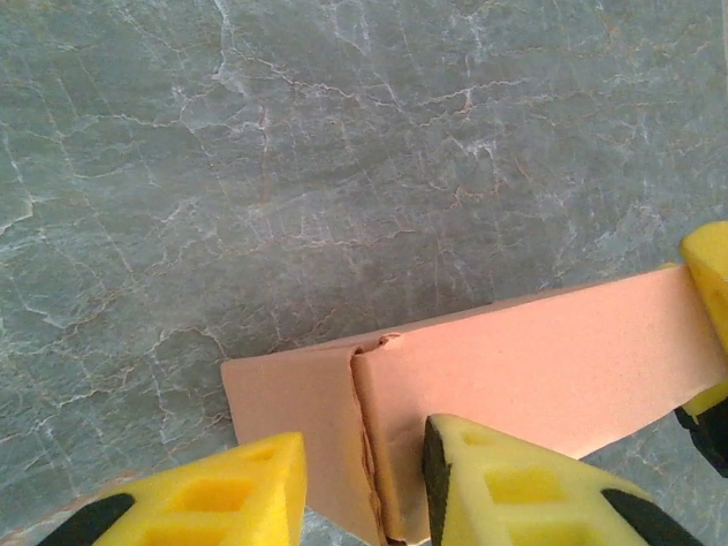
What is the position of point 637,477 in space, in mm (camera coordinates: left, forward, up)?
(-195, 323, -146)

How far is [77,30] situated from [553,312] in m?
0.178

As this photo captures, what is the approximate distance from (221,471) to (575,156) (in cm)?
30.5

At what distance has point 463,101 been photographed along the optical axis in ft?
0.820

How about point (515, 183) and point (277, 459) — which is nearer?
point (277, 459)

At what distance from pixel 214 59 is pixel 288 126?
0.038m

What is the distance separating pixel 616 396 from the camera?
0.417 feet

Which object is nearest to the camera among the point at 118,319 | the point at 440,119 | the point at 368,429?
the point at 368,429

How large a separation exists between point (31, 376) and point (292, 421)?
0.089m

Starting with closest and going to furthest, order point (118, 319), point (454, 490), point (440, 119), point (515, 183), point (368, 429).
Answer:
1. point (454, 490)
2. point (368, 429)
3. point (118, 319)
4. point (440, 119)
5. point (515, 183)

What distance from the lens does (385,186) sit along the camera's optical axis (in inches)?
8.58

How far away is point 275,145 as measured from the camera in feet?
0.620

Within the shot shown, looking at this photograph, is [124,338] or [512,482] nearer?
[512,482]

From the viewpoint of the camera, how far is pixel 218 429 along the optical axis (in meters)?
0.170

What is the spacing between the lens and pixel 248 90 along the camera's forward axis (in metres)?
0.184

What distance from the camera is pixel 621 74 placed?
34.3 centimetres

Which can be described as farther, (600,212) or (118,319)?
(600,212)

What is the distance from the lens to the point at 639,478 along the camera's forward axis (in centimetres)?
32.4

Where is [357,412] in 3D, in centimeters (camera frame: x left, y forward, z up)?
(0.1, 9.0, -2.8)

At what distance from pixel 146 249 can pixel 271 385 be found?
2.86 inches

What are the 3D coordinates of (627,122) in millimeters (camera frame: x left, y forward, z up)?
(-200, 343, 114)

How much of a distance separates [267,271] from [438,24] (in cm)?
16.6

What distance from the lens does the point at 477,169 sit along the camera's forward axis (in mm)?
253
